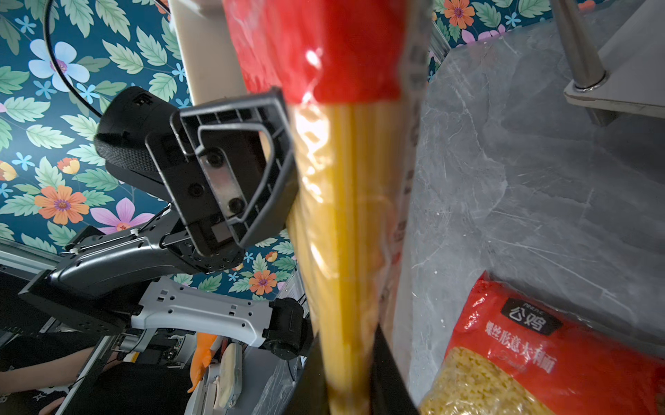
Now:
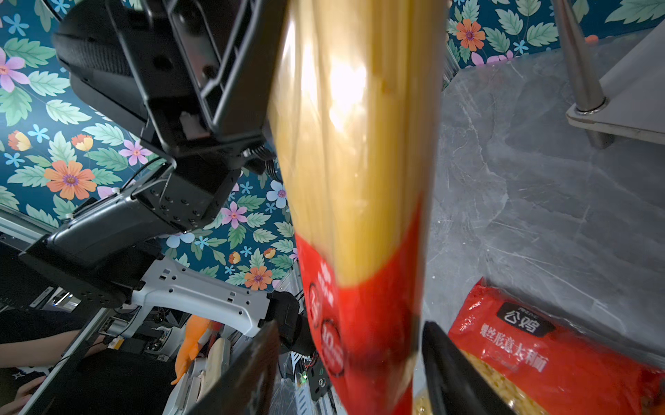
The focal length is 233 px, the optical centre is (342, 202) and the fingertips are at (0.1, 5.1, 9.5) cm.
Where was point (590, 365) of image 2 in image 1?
[601, 364]
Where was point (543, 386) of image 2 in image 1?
[552, 388]
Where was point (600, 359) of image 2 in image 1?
[611, 357]
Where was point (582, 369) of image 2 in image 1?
[592, 368]
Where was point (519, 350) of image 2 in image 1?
[526, 350]
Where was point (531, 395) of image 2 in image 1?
[540, 398]
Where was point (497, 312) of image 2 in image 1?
[501, 309]
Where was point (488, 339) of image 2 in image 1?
[493, 338]
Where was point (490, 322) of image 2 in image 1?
[495, 320]
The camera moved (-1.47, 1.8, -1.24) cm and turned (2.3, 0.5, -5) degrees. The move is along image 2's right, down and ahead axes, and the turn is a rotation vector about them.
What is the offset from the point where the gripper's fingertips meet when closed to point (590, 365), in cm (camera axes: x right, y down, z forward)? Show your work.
Same point in image 1: (601, 364)
Lens distortion: small
Corrected for the turn = (601, 364) rotated by (-2.3, -0.5, 5) degrees = (589, 399)
Shift in y = 399 - 365 = 34 px
Pixels from centre = 399 - 202 = 197 px
Depth = (focal length * move down - pixels from centre * move ahead) / shift = (233 * 1.8 - 197 * (-1.24)) / 34 = (419.4 - (-244.28)) / 34 = 663.68 / 34 = 19.5 cm
Right of the camera: about 20.8 cm
Down from the camera: about 12.9 cm
From the fingertips = (right, down, depth) - fingertips = (20.8, 12.9, 19.5) - (0.1, 5.1, 9.5) = (20.7, 7.8, 10.0) cm
Is that point where the fingertips would close? no
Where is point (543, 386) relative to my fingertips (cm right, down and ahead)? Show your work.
Same point in image 1: (552, 388)
Lens distortion: small
Corrected for the turn = (552, 388) rotated by (-2.3, -0.5, 5) degrees = (538, 421)
Shift in y = 421 - 386 = 35 px
Pixels from centre = 421 - 202 = 219 px
Depth = (focal length * move down - pixels from centre * move ahead) / shift = (233 * 1.8 - 219 * (-1.24)) / 35 = (419.4 - (-271.56)) / 35 = 690.96 / 35 = 19.7 cm
Right of the camera: about 17.0 cm
Down from the camera: about 14.7 cm
From the fingertips = (right, down, depth) - fingertips = (17.0, 14.7, 19.7) - (0.1, 5.1, 9.5) = (16.9, 9.6, 10.2) cm
Is that point where the fingertips would close? no
